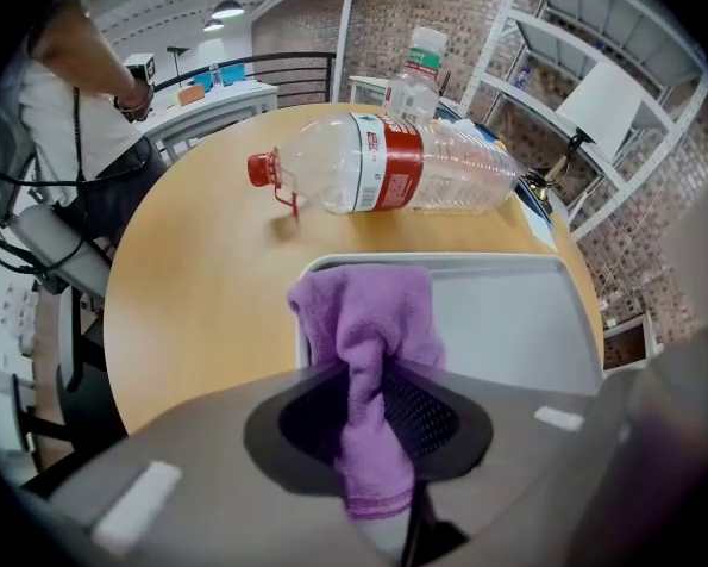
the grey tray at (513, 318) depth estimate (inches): 5.7
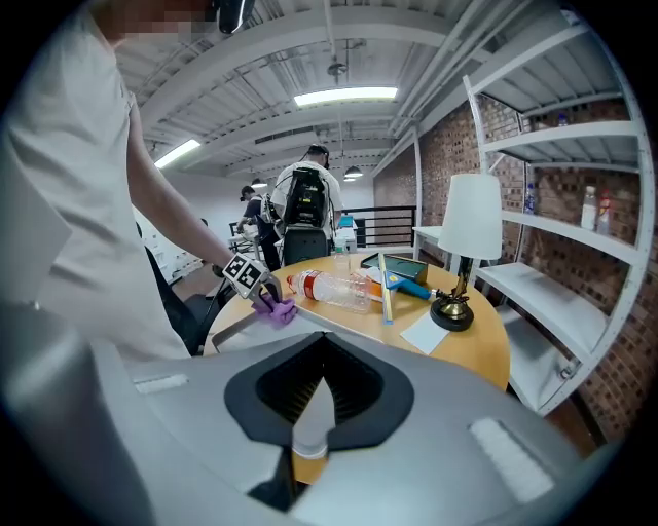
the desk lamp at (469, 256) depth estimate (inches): 10.1
